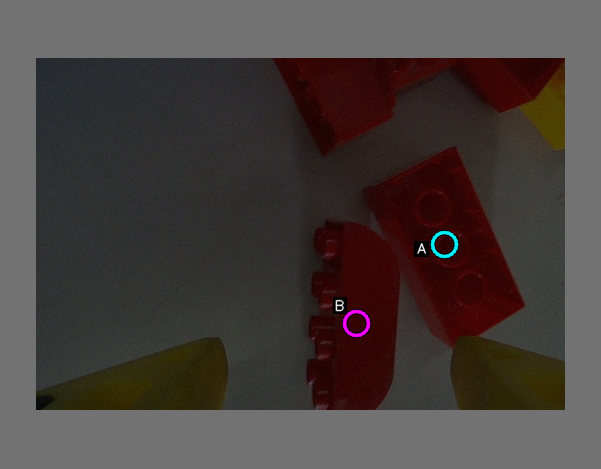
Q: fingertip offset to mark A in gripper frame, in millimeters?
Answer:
right by 37 / up by 10 / forward by 41
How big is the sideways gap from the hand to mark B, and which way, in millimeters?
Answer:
right by 5
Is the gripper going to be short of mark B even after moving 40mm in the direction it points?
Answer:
no
